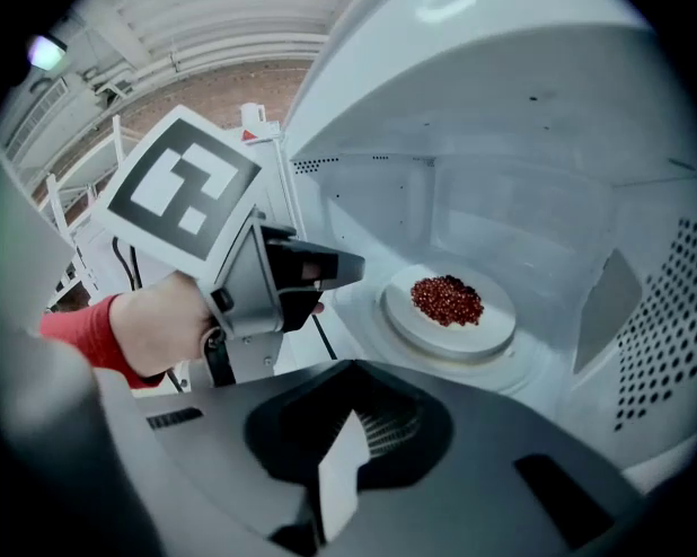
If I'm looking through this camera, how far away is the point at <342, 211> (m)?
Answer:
I'd say 0.218 metres.
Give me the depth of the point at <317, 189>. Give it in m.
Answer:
Looks like 0.187 metres.
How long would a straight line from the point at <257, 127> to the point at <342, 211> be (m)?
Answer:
Close to 1.308 metres.
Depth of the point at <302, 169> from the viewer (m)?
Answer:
Its depth is about 0.164 metres.
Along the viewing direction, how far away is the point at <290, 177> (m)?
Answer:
0.163 metres.
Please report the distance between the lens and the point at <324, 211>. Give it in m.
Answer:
The camera is 0.205 metres from the point at <324, 211>.
